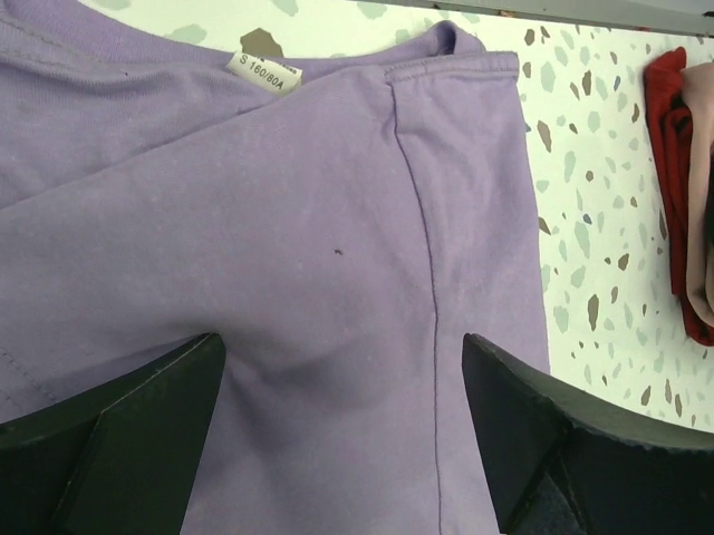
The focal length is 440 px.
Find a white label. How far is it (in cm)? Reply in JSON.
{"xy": [273, 77], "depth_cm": 16.5}
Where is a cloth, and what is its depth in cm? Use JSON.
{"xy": [667, 112], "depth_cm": 35.7}
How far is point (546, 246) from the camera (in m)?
0.27
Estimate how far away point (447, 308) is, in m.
0.21
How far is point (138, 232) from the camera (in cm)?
13.1
